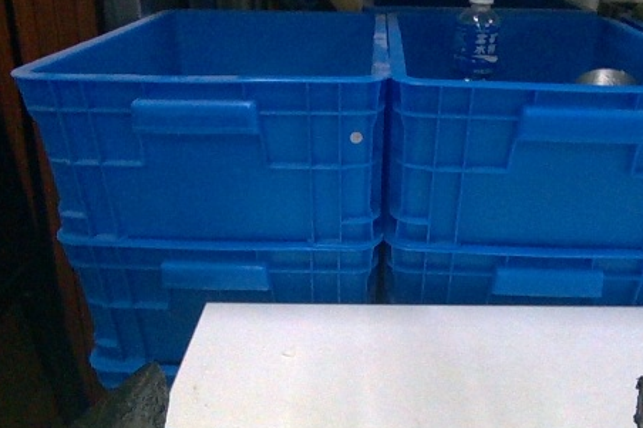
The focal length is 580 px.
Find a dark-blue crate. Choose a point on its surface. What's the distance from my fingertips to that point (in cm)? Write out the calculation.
Where the fingertips would meet: at (410, 384), depth ≈ 10.0 cm
Dark-blue crate: at (219, 127), depth ≈ 46.5 cm
Ahead = object depth − fingertip depth = 46.5 − 10.0 = 36.5 cm
Right of the fingertips ≈ -12.2 cm
Down from the fingertips ≈ -12.6 cm
Distance = √(ahead² + right² + down²) = √(36.5² + (-12.2)² + (-12.6)²) = 40.5 cm
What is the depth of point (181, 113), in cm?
45.9
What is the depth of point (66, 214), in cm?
52.6
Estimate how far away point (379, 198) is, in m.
0.540
